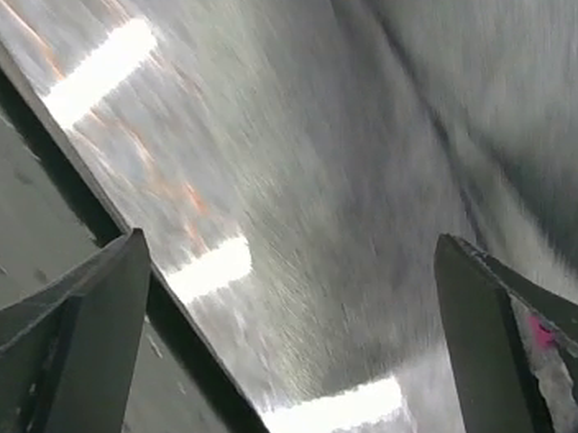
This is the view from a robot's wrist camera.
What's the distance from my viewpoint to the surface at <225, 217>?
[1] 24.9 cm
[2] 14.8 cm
1
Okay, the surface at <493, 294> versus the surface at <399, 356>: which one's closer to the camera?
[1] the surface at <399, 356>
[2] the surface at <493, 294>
2
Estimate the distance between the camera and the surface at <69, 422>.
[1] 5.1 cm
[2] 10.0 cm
2
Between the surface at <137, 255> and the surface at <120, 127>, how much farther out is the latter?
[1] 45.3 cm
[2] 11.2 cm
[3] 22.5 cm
2
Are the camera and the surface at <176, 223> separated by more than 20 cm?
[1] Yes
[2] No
1
